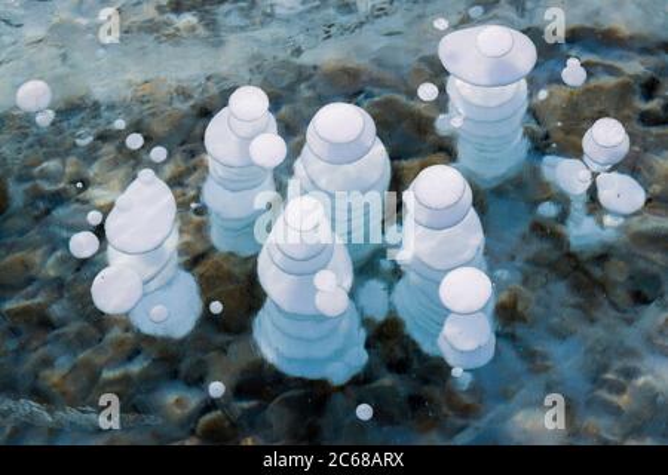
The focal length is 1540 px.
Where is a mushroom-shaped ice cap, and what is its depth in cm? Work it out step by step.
Location: (487, 55)
Edge pixels: (438, 52), (536, 57)
Size in the image = √((536 - 438)² + (57 - 52)²) = 98 px
Physical size ≈ 19.1 cm
Depth = focal length × physical size / size in the image = 1540 × 19.1 / 98 = 300.1 cm
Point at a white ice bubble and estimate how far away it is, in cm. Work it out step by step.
Location: (116, 290)
Edge pixels: (94, 300), (140, 279)
Size in the image = √((140 - 94)² + (300 - 279)²) = 51 px
Physical size ≈ 9.5 cm
Depth = focal length × physical size / size in the image = 1540 × 9.5 / 51 = 286.9 cm
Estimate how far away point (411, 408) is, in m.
3.048
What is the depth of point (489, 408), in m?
3.053
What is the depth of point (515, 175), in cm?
332.2
